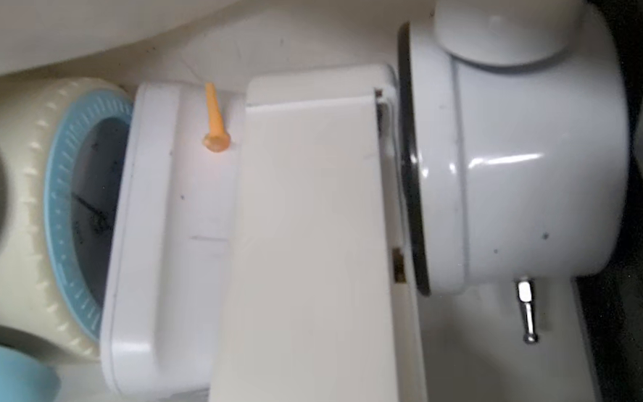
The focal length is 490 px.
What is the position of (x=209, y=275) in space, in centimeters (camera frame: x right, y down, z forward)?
(-2.8, 1.8, 12.1)

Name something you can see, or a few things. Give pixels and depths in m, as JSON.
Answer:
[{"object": "white boxy alarm clock", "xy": [312, 308], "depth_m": 0.104}, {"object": "white bell clock", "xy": [514, 173], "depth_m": 0.115}]

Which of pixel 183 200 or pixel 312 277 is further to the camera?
pixel 183 200

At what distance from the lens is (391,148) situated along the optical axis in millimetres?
125

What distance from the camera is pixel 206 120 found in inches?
5.40

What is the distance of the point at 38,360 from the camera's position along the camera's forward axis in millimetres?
128

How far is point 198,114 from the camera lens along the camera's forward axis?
14.0cm

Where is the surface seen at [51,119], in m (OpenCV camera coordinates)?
(-0.066, -0.018, 0.118)

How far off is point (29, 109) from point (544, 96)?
0.12m

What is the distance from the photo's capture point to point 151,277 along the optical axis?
119 mm

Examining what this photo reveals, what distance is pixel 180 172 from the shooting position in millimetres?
131

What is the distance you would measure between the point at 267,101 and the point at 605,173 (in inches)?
3.28

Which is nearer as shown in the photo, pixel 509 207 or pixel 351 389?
pixel 351 389

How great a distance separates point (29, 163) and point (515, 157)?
11.3 centimetres

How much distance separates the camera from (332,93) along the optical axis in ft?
0.44

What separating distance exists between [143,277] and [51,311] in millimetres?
24

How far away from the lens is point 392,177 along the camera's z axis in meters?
0.12
